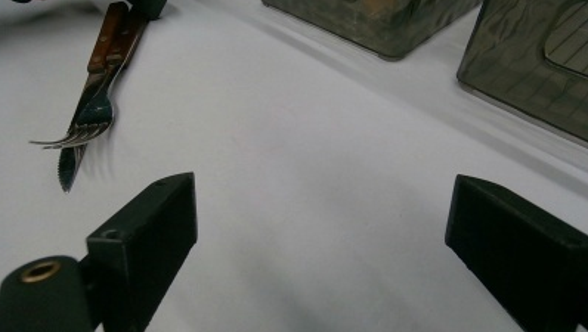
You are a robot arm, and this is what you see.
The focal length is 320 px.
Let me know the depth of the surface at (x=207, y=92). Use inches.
About 8.4 in from the camera.
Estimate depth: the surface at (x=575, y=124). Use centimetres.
The camera is 15.7 cm from the surface at (x=575, y=124).
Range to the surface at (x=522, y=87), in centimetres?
16.6 cm, roughly.
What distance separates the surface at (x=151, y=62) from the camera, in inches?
It's about 9.6 in away.
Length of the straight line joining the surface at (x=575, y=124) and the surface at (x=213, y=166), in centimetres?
Around 18.2 cm, point to point.
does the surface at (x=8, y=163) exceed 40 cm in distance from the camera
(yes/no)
no
